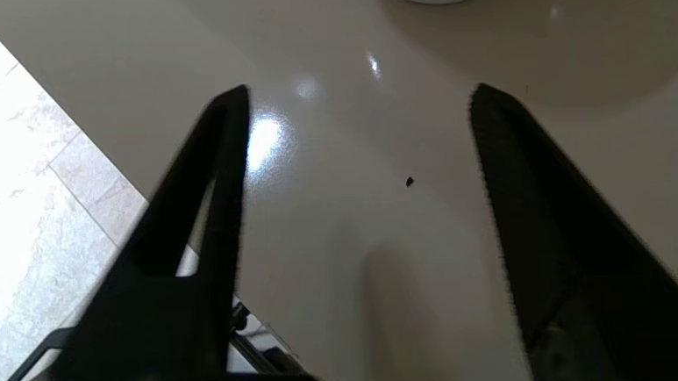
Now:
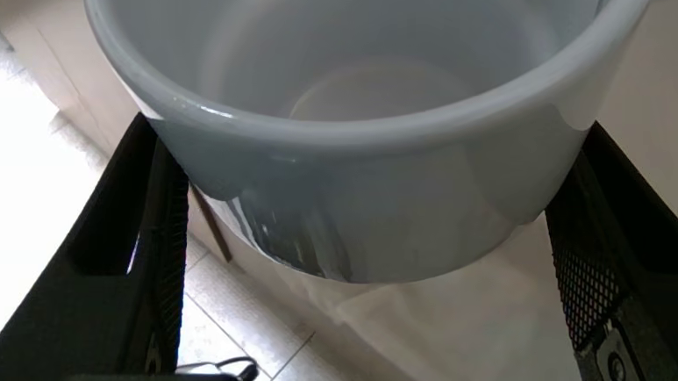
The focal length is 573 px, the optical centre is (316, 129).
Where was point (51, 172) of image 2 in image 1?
hidden
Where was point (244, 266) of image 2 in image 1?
hidden
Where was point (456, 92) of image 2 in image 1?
out of view
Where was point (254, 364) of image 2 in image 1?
hidden
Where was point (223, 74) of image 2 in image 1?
out of view
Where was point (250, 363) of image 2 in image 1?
hidden
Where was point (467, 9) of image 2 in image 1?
out of view
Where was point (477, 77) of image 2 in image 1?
out of view
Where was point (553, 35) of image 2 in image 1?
out of view
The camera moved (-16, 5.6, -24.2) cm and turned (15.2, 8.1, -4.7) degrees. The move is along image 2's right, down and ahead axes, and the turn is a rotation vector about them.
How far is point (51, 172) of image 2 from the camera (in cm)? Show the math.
In image 1: hidden, so can't triangulate
Estimated depth ≈ 162.5 cm
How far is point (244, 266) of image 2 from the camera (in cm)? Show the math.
In image 1: hidden, so can't triangulate
Estimated depth ≈ 125.6 cm
